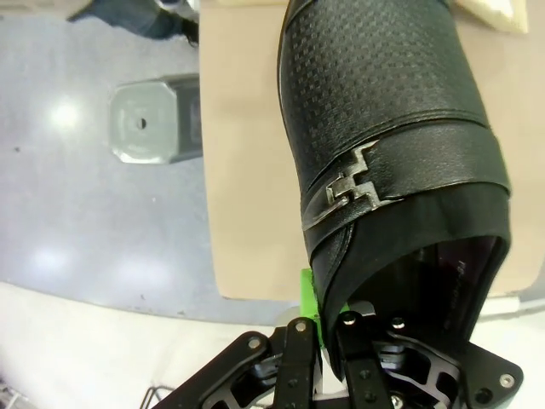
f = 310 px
### What distance separates the shoe at [383, 112] from the camera, in m? Tell me briefly.
That's 0.1 m.

### From this vantage point, how far off is the spot at pixel [18, 267], in m? Tell me briefly.
1.7 m from the camera.

### Please report the distance between the lens and the spot at pixel [47, 59]. (in m) Tell me briefly.
That's 1.2 m.

### Answer this for the image: the spot at pixel [522, 342] closer to the camera than the spot at pixel [86, 285]? Reply YES or NO.
YES.

### How far does the camera sit from the spot at pixel [36, 345], in m? Tell me briefly.
The camera is 2.0 m from the spot at pixel [36, 345].

